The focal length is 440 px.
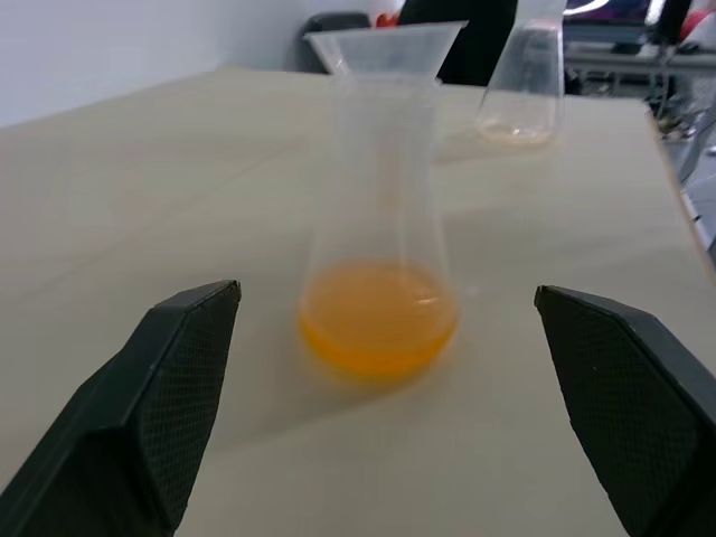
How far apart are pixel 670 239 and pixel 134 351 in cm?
39.1

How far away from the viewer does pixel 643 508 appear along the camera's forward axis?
66mm

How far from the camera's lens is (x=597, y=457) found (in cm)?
7.7

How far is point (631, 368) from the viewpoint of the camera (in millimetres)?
69

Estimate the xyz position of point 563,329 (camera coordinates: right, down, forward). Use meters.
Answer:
(0.042, 0.012, 0.090)

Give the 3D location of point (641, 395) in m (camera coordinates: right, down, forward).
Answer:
(0.043, 0.019, 0.066)

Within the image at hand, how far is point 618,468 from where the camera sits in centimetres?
7.1

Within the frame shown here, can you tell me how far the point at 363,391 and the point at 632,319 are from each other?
0.477 ft

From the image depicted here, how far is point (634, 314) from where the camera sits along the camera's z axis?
7.5 centimetres

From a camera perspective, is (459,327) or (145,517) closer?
(145,517)

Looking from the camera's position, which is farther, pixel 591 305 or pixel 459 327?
pixel 459 327

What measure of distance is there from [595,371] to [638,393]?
0.011 metres

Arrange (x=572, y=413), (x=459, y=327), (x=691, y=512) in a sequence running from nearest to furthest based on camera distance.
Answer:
(x=691, y=512), (x=572, y=413), (x=459, y=327)

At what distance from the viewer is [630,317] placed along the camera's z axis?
7.4 centimetres

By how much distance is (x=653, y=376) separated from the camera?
0.064m

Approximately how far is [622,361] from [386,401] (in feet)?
0.457

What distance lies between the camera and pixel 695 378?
61mm

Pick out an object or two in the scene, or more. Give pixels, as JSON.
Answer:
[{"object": "funnel", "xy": [386, 48]}]
